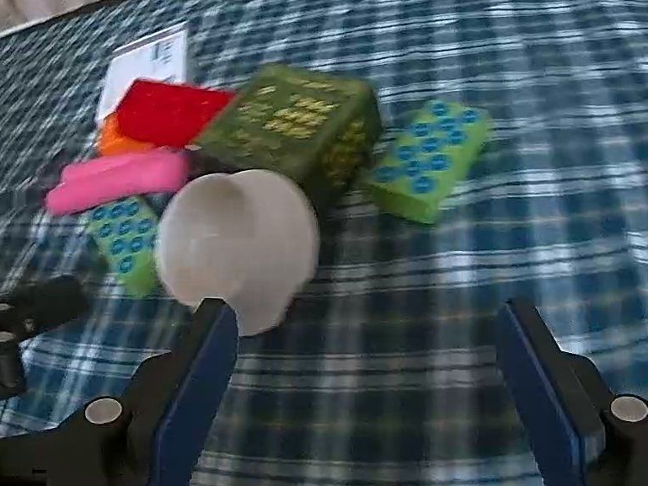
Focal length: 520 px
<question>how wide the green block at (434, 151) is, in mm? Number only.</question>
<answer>34</answer>
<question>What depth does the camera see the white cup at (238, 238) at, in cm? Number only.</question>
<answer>17.9</answer>
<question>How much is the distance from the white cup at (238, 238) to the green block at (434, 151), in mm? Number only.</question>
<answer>89</answer>
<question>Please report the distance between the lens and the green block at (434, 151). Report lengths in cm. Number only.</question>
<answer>21.7</answer>
